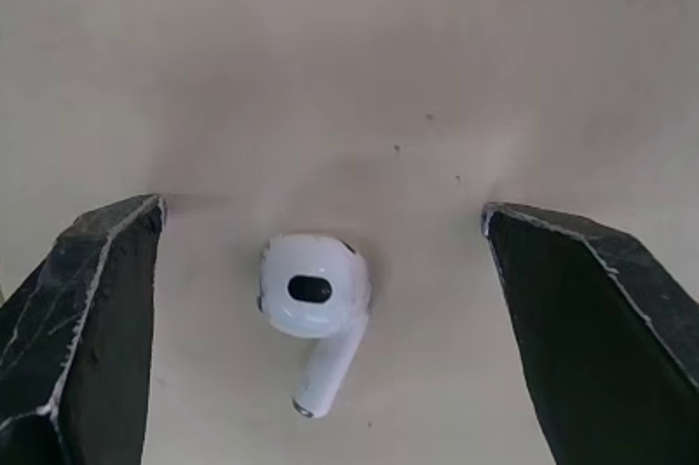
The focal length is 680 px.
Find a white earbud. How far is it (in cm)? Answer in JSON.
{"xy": [312, 310], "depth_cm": 10.2}
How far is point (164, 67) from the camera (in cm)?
10.0
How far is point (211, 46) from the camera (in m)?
0.10
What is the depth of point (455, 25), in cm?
9.6
